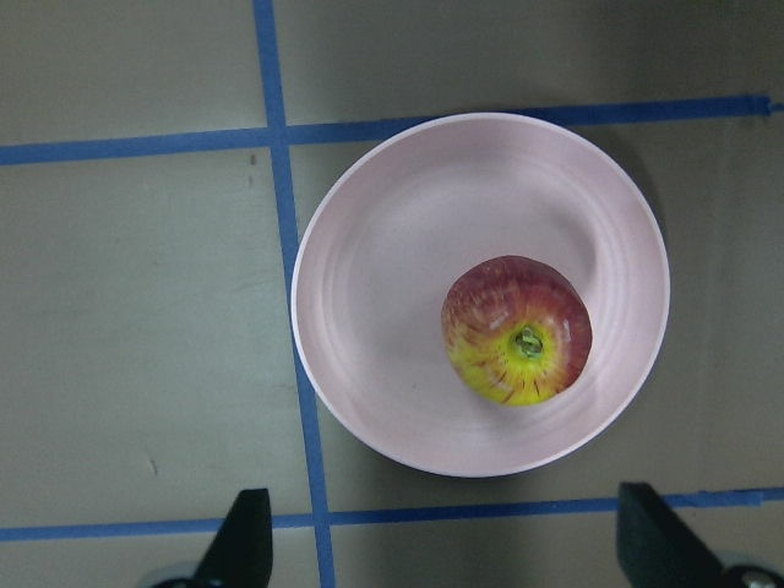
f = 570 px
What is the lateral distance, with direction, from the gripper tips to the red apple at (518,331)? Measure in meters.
0.043 m right
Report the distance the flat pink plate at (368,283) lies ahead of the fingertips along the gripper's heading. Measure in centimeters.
16.2 cm
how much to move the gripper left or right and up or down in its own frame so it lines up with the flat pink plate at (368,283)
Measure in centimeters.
2.8 cm left / 4.8 cm up
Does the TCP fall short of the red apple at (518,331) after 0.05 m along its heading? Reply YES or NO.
YES
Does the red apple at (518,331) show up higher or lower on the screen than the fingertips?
higher
